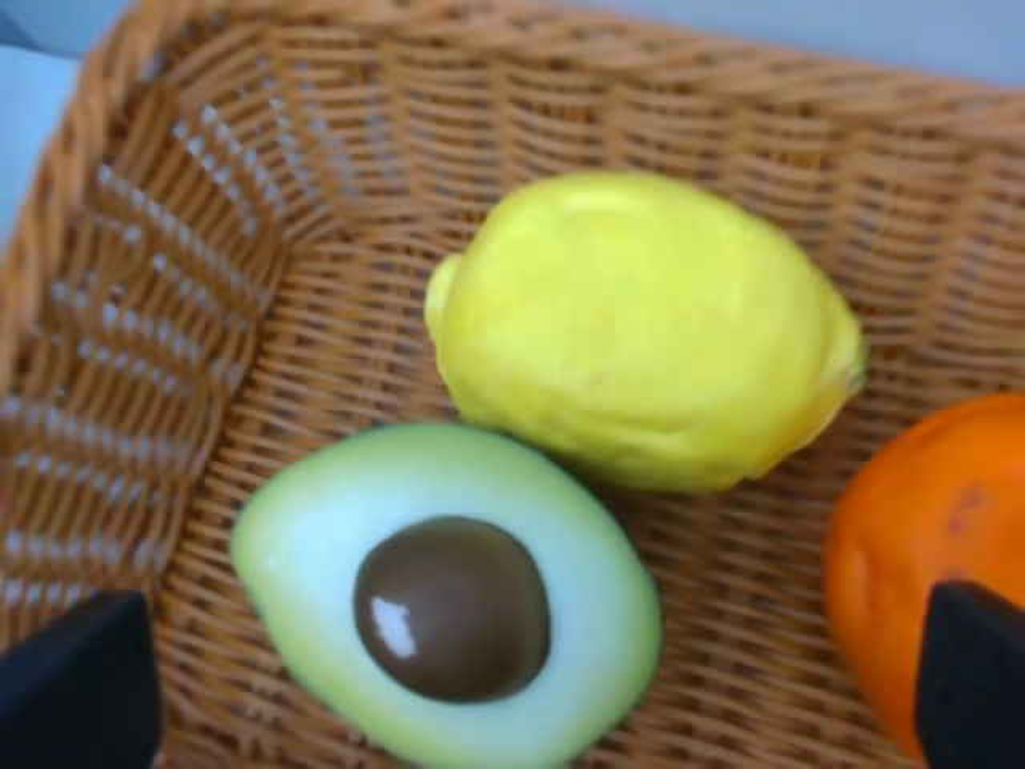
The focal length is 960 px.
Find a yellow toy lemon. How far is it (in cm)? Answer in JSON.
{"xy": [628, 324], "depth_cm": 17.1}
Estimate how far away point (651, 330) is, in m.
0.17
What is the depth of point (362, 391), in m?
0.23
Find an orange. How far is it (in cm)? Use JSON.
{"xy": [934, 511], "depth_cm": 17.1}
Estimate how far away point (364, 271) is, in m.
0.24
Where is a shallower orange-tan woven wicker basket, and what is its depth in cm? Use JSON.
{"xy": [265, 167], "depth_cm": 22.9}
